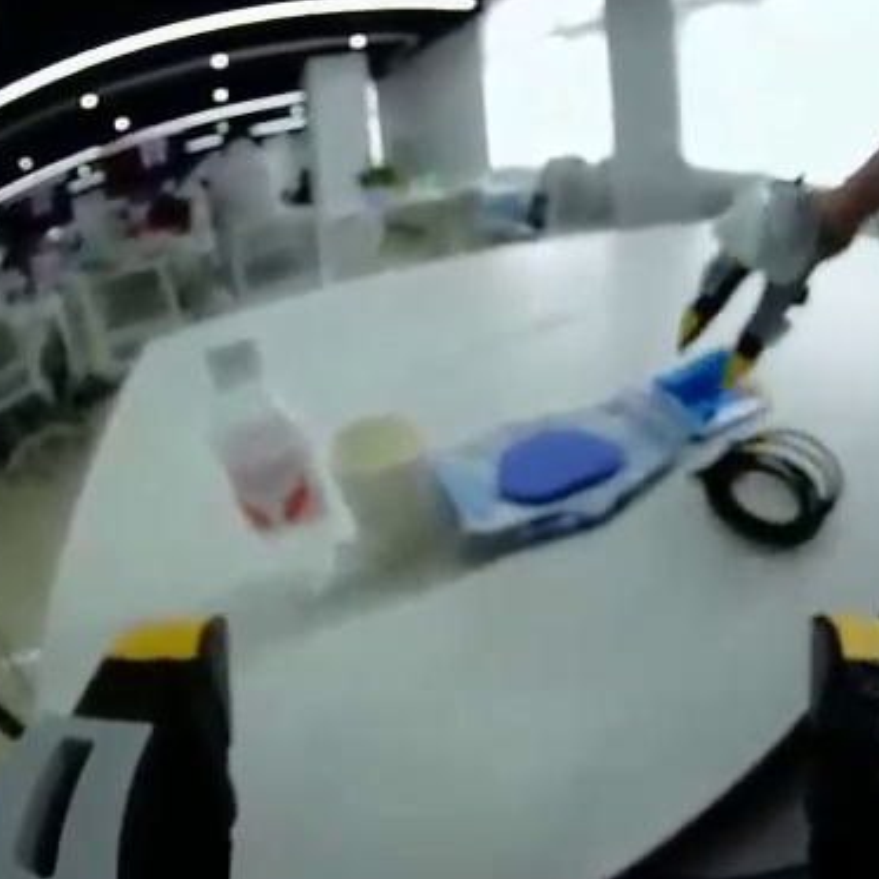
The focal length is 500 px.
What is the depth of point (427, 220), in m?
3.498
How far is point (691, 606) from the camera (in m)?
0.280
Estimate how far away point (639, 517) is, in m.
0.359
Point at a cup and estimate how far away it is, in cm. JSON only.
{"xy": [390, 491], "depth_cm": 30.5}
